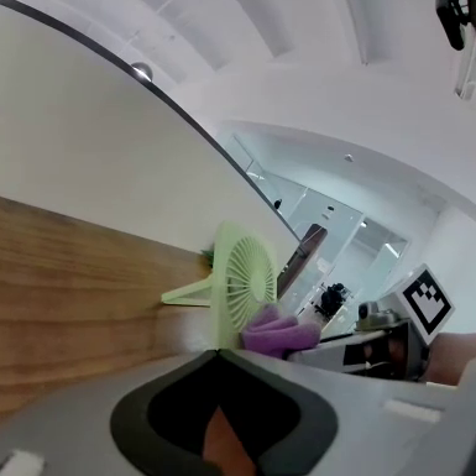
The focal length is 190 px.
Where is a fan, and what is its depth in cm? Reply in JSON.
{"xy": [242, 283], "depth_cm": 19.2}
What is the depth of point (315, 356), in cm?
15.0
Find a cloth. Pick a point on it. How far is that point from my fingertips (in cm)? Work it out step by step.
Where the fingertips would meet: pixel (230, 345), depth ≈ 11.0 cm
Cloth: pixel (278, 333), depth ≈ 15.8 cm
Forward = object depth - fingertip depth = 15.8 - 11.0 = 4.8 cm
Right of the fingertips ≈ 4.7 cm
Down from the fingertips ≈ 1.3 cm
Distance = sqrt(forward^2 + right^2 + down^2) = sqrt(4.8^2 + 4.7^2 + 1.3^2) = 6.8 cm
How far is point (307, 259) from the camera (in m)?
1.646
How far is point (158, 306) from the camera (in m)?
0.223
